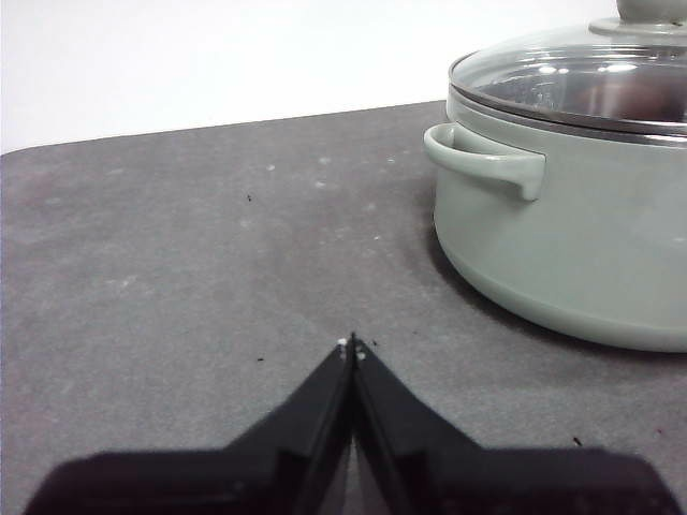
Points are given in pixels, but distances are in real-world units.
the spot at (10, 259) → the spot at (444, 304) length: 37.6 centimeters
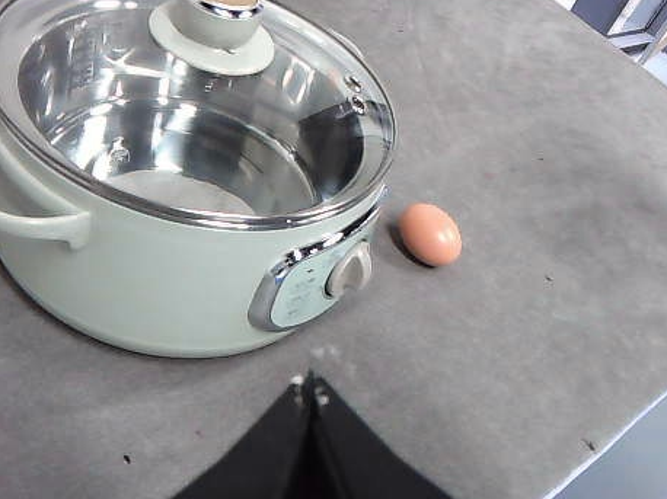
the spot at (229, 16) → the spot at (463, 392) length: 29.8 centimeters
